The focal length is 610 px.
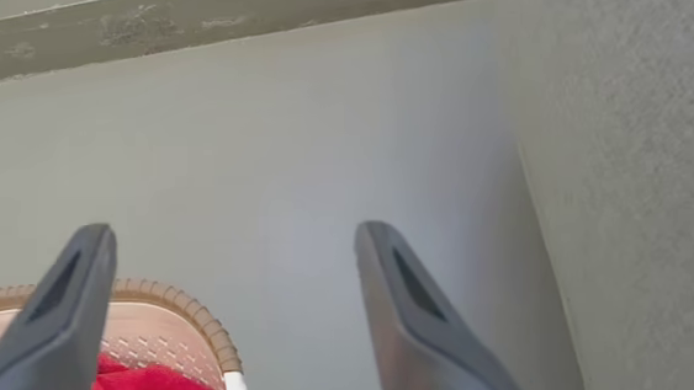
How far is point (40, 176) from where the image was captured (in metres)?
0.521

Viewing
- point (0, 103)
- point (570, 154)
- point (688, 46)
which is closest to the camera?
point (688, 46)

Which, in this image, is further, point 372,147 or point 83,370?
point 372,147

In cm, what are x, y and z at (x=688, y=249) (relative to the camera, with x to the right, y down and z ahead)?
(9.0, 1.5, 18.4)

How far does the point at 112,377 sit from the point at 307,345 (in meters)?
0.138

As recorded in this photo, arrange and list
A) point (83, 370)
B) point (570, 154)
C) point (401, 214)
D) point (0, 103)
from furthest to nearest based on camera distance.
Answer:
point (0, 103) → point (401, 214) → point (570, 154) → point (83, 370)

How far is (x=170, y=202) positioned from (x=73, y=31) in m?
0.231

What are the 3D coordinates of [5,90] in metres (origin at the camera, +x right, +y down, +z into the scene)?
(-0.368, -0.115, 0.596)

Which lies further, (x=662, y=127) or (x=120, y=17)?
(x=120, y=17)

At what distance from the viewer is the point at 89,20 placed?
1.844 feet

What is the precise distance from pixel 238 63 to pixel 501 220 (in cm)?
28.3

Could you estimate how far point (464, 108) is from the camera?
0.514 meters

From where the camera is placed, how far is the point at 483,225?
45.1 centimetres

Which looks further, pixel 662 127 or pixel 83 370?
pixel 662 127

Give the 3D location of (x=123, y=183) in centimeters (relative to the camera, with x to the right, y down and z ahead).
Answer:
(-19.5, -0.9, 50.6)

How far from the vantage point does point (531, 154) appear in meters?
0.316

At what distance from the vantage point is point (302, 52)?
0.574 meters

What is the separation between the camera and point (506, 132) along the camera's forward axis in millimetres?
496

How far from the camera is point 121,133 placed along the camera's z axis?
21.31 inches

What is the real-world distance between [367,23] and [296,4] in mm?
70

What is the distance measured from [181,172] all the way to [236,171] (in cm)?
4.9

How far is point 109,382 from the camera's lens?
312mm

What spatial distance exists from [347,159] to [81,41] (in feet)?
1.017
